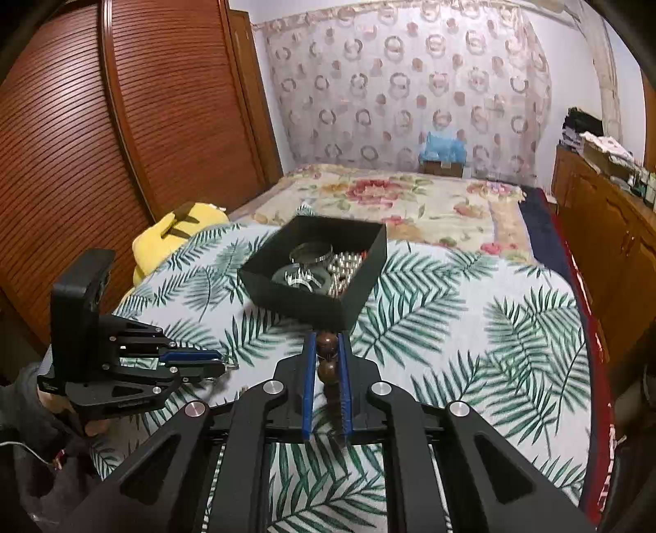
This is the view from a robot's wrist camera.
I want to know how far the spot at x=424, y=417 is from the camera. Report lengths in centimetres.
6.9
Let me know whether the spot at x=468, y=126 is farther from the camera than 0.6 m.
yep
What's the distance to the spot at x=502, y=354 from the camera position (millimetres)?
190
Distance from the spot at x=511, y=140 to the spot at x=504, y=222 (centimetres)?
115.7
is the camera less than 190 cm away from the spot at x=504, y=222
yep
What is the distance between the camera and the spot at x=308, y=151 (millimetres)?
2156
